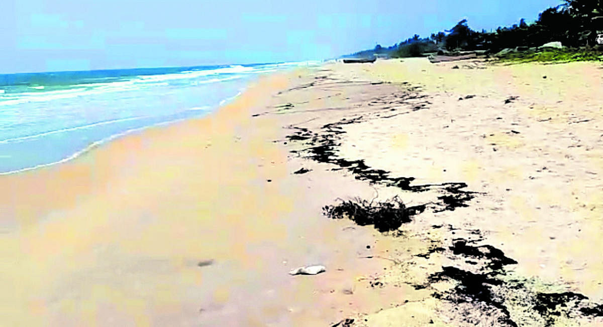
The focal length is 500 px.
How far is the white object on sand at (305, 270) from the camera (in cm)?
350.0
